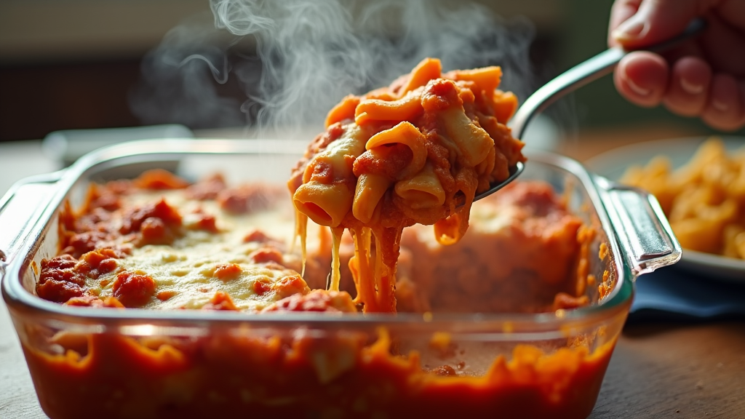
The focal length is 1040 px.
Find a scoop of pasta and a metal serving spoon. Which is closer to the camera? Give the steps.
Scoop of pasta: at (404, 168), depth ≈ 31.1 cm
Metal serving spoon: at (572, 85), depth ≈ 38.8 cm
Depths: 31.1 < 38.8
Answer: scoop of pasta
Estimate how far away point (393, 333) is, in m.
0.272
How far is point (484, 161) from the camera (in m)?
0.320
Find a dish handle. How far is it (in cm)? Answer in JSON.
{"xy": [639, 227], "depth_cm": 33.2}
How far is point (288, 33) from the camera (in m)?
0.436
